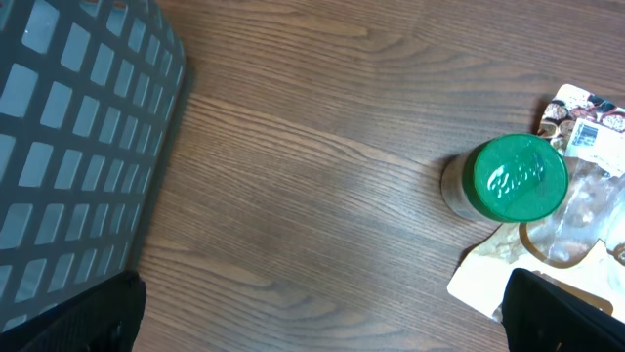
i need the depth for the spot at (x=243, y=201)
Measure in m. Roughly is fine.

around 0.33 m

i need the depth for the spot at (x=132, y=64)
Measure in m. Roughly is fine.

around 0.23 m

i need the depth for the spot at (x=375, y=272)
Measure in m. Roughly is fine.

around 0.31 m

i need the depth for the spot at (x=536, y=271)
Measure in m. Roughly is fine.

around 0.27 m

i need the depth for the spot at (x=41, y=262)
Measure in m. Roughly is fine.

around 0.20 m

i need the depth for the spot at (x=420, y=163)
Measure in m. Roughly is fine.

around 0.32 m

How far is the spot at (x=355, y=174) from me, looking through this camera? Measure in m. Roughly is fine.

around 0.32 m

